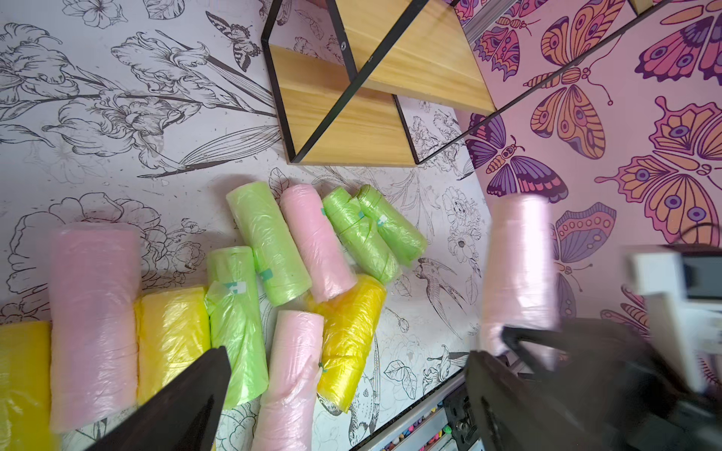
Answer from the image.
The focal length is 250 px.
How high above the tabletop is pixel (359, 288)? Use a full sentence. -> Measured up from the tabletop, pixel (359, 288) is at 4.1 cm.
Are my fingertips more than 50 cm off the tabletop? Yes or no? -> No.
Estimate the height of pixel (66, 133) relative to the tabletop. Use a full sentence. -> Relative to the tabletop, the height of pixel (66, 133) is 0.0 cm.
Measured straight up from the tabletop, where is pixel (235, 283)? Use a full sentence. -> Relative to the tabletop, the height of pixel (235, 283) is 5.1 cm.
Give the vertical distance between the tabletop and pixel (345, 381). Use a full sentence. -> Pixel (345, 381) is 4.9 cm above the tabletop.
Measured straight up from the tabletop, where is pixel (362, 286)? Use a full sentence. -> Relative to the tabletop, the height of pixel (362, 286) is 4.2 cm.
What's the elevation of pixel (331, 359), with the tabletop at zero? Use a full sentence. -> Relative to the tabletop, the height of pixel (331, 359) is 4.2 cm.
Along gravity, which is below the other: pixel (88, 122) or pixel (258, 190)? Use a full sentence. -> The one that's lower is pixel (88, 122).
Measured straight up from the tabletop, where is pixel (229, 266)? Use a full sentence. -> Relative to the tabletop, the height of pixel (229, 266) is 5.2 cm.
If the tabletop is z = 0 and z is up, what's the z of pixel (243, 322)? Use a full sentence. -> Pixel (243, 322) is 5.1 cm above the tabletop.
